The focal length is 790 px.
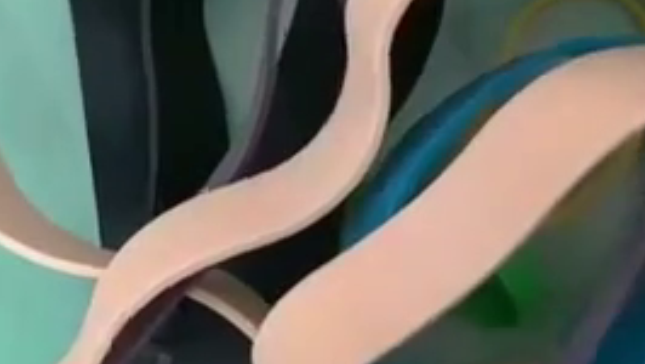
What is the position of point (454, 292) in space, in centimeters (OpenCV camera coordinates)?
(1.6, 1.3, 9.3)

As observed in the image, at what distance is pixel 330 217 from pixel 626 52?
1.80 inches

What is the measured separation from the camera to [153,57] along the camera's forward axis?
5.26 inches

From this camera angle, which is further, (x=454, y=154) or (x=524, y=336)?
(x=524, y=336)

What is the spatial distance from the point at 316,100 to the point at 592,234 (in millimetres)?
51

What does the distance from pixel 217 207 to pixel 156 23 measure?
39 mm

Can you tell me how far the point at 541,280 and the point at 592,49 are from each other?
1.53 inches

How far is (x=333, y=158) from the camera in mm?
106

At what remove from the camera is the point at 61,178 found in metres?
0.157

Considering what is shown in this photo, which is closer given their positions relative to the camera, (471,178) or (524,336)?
(471,178)

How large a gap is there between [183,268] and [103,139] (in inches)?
1.44

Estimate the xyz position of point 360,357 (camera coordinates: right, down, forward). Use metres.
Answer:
(0.005, 0.022, 0.096)

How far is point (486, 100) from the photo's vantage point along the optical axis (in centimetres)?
10.4

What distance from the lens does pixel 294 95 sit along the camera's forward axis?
0.377ft

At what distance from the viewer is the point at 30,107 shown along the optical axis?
0.515 ft

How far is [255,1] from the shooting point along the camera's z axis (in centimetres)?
14.2

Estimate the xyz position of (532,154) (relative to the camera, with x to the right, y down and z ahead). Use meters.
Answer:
(0.025, -0.003, 0.093)

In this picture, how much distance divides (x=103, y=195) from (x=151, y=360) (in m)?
0.029

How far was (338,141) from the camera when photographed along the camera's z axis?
106mm

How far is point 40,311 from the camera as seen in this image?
0.162 metres

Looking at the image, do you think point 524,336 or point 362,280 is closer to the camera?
point 362,280
